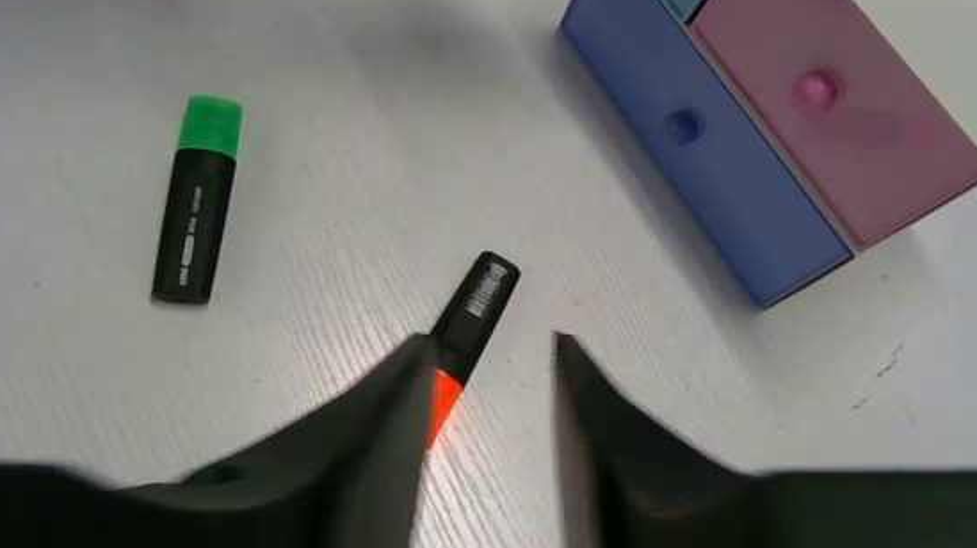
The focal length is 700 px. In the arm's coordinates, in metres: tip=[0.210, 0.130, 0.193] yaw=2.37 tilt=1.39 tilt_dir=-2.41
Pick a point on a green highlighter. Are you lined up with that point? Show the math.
Green highlighter: pixel (203, 173)
Going straight down, the gripper lands at: (374, 498)
Gap right in the picture ≈ -0.096 m
Gap up in the picture ≈ 0.138 m
Picture right, in the arm's axes = (cos(yaw), sin(yaw)) = (cos(2.37), sin(2.37)) = (-0.717, 0.697)
Picture up, in the arm's axes = (-sin(yaw), cos(yaw)) = (-0.697, -0.717)
Move = gap right * picture right + gap up * picture up = -0.096 * (-0.717, 0.697) + 0.138 * (-0.697, -0.717) = (-0.027, -0.166) m
New position = tip + move = (0.210, 0.130) + (-0.027, -0.166) = (0.183, -0.036) m
Distance to move = sqrt((-0.027)^2 + (-0.166)^2) = 0.168 m
Lined up (within 0.02 m)? 0.168 >= 0.02, so no
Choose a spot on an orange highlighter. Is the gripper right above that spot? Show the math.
Orange highlighter: pixel (463, 330)
Going straight down, the gripper lands at: (374, 498)
Gap right in the picture ≈ 0.032 m
Gap up in the picture ≈ 0.077 m
Picture right, in the arm's axes = (cos(yaw), sin(yaw)) = (cos(2.37), sin(2.37)) = (-0.717, 0.697)
Picture up, in the arm's axes = (-sin(yaw), cos(yaw)) = (-0.697, -0.717)
Move = gap right * picture right + gap up * picture up = 0.032 * (-0.717, 0.697) + 0.077 * (-0.697, -0.717) = (-0.077, -0.033) m
New position = tip + move = (0.210, 0.130) + (-0.077, -0.033) = (0.133, 0.097) m
Distance to move = sqrt((-0.077)^2 + (-0.033)^2) = 0.084 m
Lined up (within 0.02 m)? 0.084 >= 0.02, so no
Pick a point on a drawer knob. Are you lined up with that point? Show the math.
Drawer knob: pixel (815, 89)
Going straight down, the gripper lands at: (374, 498)
Gap right in the picture ≈ 0.169 m
Gap up in the picture ≈ 0.172 m
Picture right, in the arm's axes = (cos(yaw), sin(yaw)) = (cos(2.37), sin(2.37)) = (-0.717, 0.697)
Picture up, in the arm's axes = (-sin(yaw), cos(yaw)) = (-0.697, -0.717)
Move = gap right * picture right + gap up * picture up = 0.169 * (-0.717, 0.697) + 0.172 * (-0.697, -0.717) = (-0.241, -0.006) m
New position = tip + move = (0.210, 0.130) + (-0.241, -0.006) = (-0.031, 0.124) m
Distance to move = sqrt((-0.241)^2 + (-0.006)^2) = 0.241 m
Lined up (within 0.02 m)? 0.241 >= 0.02, so no
